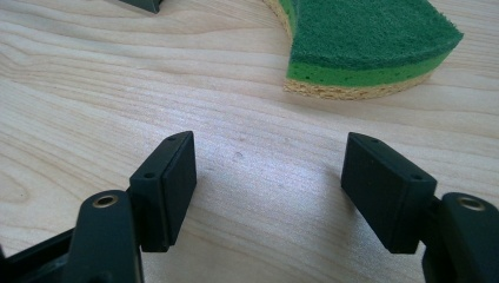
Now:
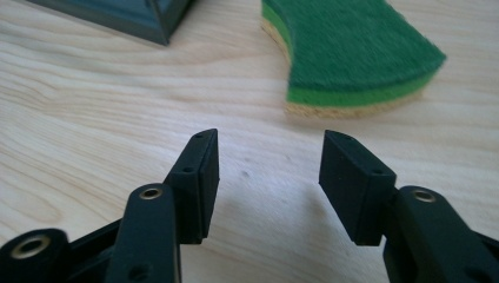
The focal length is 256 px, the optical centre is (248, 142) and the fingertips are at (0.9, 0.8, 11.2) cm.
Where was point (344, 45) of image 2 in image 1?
[353, 17]
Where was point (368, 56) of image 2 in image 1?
[380, 30]
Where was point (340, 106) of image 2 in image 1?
[345, 86]
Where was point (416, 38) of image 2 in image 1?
[431, 14]
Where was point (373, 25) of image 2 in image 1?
out of view
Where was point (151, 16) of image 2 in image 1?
out of view
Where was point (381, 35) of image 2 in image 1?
[393, 9]
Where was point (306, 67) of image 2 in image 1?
[311, 39]
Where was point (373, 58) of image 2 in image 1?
[385, 32]
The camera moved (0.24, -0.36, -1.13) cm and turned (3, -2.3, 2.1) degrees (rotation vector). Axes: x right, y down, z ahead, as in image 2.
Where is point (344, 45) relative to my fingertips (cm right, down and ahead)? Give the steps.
Match in image 1: (353, 17)
Lens distortion: small
Without the rotation = (353, 17) rotated by (-3, 2.3, -2.1) degrees = (358, 27)
Shift in y = 27 - 45 = -18 px
Pixels from centre = 27 - 142 = -115 px
Depth = (focal length * move down - pixels from centre * move ahead) / shift = (256 * (-0.36) - (-115) * (-1.13)) / (-18) = (-92.16 - 129.95) / (-18) = -222.11 / (-18) = 12.3 cm
Right of the camera = (x - centre x) * depth / focal length = (344 - 248) * 12.3 / 256 = 4.6 cm
Down from the camera = (y - centre y) * depth / focal length = (45 - 142) * 12.3 / 256 = -4.7 cm
From the fingertips = (right, down, depth) - fingertips = (4.6, -4.7, 12.3) - (0.9, 0.8, 11.2) = (3.7, -5.5, 1.1) cm
Would the fingertips close on that exact spot? no
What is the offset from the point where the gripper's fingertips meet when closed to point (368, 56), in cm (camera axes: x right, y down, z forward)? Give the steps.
Match in image 1: (380, 30)
Lens distortion: small
Without the rotation = (380, 30) rotated by (-3, 2.3, -2.1) degrees = (386, 39)
Shift in x = 386 - 368 = 18 px
Pixels from centre = 386 - 248 = 138 px
Depth = (focal length * move right - pixels from centre * move ahead) / shift = (256 * 0.24 - 138 * (-1.13)) / 18 = (61.44 - (-155.94)) / 18 = 217.38 / 18 = 12.1 cm
Right of the camera = (x - centre x) * depth / focal length = (368 - 248) * 12.1 / 256 = 5.7 cm
Down from the camera = (y - centre y) * depth / focal length = (56 - 142) * 12.1 / 256 = -4.1 cm
From the fingertips = (right, down, depth) - fingertips = (5.7, -4.1, 12.1) - (0.9, 0.8, 11.2) = (4.8, -4.9, 0.9) cm
Would the fingertips close on that exact spot? no
